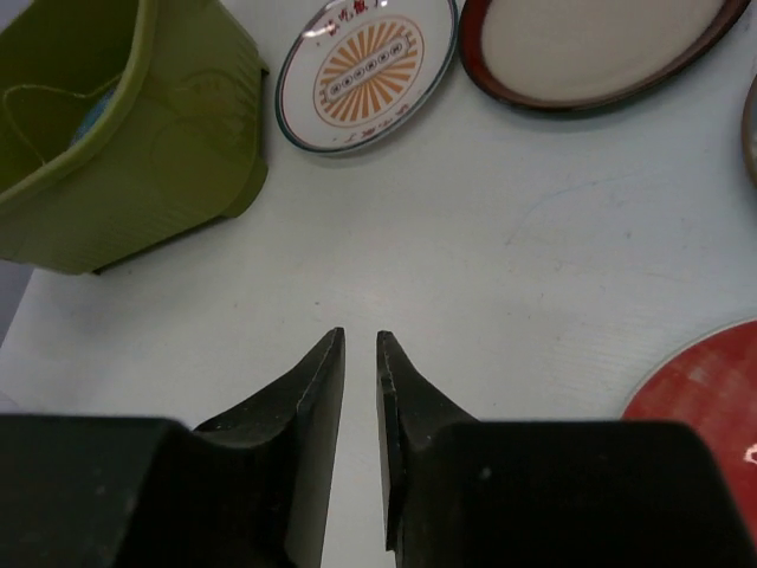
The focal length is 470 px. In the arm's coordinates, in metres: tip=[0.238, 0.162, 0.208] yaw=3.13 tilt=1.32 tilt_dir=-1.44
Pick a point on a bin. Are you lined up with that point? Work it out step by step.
Bin: pixel (169, 160)
Spot straight below the gripper: (510, 412)
Error right in the picture ≈ -0.234 m
Error up in the picture ≈ 0.207 m
Picture right, in the arm's axes = (cos(yaw), sin(yaw)) = (cos(3.13), sin(3.13)) = (-1.000, 0.012)
Picture up, in the arm's axes = (-sin(yaw), cos(yaw)) = (-0.012, -1.000)
Move = error right × picture right + error up × picture up = -0.234 × (-1.000, 0.012) + 0.207 × (-0.012, -1.000) = (0.232, -0.210) m
New position = tip + move = (0.238, 0.162) + (0.232, -0.210) = (0.470, -0.048) m
Distance to move = √(0.232² + (-0.210)²) = 0.313 m
Lined up (within 0.02 m)? 0.313 ≥ 0.02, so no
